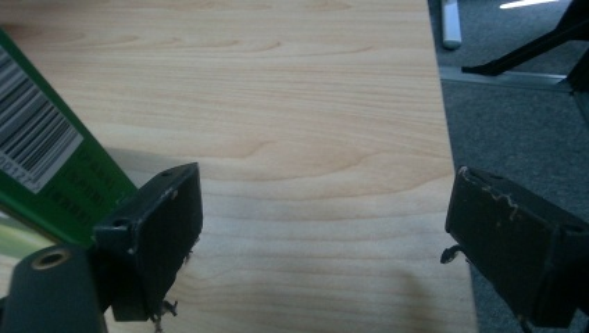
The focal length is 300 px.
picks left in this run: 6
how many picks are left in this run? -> There are 6 picks left.
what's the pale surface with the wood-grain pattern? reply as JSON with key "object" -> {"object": "tabletop"}
depth of the surface at (436, 24) relative to the surface at (175, 222), how much more -> 122.3cm
What depth does the camera see the green-and-white carton at (42, 160) at? -> 8.1cm
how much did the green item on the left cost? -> Can't tell its price from the photo.
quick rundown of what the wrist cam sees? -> Two dark, worn gripper fingers are open over a light wood-grain tabletop. A green box with a barcode sits at the left edge. Past the table's right edge there's a dark grey floor with some metal and black parts near the top.
